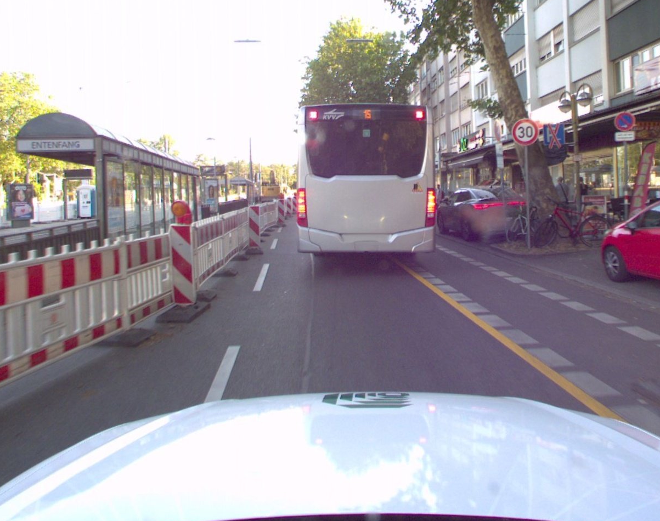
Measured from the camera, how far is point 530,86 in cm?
2467

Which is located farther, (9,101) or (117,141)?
(9,101)

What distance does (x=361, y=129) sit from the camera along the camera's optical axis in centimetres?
911

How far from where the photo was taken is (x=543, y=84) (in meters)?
23.9

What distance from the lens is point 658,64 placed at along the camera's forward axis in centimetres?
1241

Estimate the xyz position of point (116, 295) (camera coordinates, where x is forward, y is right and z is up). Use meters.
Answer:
(5.69, -2.17, -0.33)

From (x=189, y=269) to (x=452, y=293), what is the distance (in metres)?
3.78

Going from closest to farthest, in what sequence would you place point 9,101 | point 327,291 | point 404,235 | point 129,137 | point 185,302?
1. point 185,302
2. point 327,291
3. point 404,235
4. point 129,137
5. point 9,101

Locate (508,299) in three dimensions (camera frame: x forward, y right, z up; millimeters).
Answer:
(7587, 2569, -524)

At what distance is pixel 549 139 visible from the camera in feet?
48.4

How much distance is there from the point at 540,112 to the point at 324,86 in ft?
97.3

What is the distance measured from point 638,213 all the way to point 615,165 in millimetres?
12254

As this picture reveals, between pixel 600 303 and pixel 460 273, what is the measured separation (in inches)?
113

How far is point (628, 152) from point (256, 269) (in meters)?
14.6

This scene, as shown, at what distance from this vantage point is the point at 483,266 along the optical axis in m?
10.6

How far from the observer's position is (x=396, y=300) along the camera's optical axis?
24.6ft

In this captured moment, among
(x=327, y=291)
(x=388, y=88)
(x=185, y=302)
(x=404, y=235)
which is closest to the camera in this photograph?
(x=185, y=302)

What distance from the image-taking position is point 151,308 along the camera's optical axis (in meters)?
6.52

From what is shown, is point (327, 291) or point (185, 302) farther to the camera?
point (327, 291)

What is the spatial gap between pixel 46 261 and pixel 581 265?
9034 mm

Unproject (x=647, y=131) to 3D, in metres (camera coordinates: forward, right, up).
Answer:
(14.43, 9.14, 3.62)

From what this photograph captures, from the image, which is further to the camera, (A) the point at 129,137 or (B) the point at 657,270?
(A) the point at 129,137

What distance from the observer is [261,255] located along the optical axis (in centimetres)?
1331
